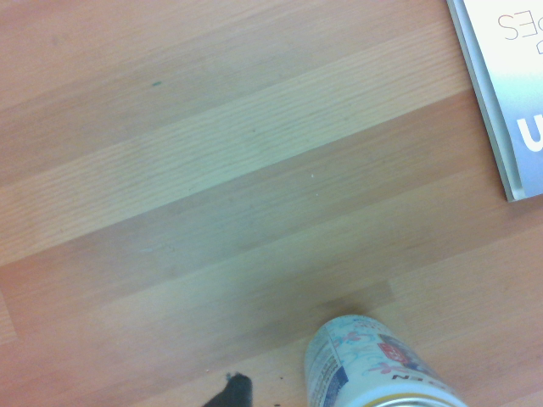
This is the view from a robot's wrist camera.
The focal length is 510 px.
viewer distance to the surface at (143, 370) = 29.9 centimeters
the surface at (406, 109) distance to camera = 30.4 centimeters
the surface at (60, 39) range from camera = 31.2 centimeters
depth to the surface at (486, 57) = 29.0 centimeters
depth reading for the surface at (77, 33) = 31.2 centimeters
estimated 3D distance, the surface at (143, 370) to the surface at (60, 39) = 20.3 centimeters
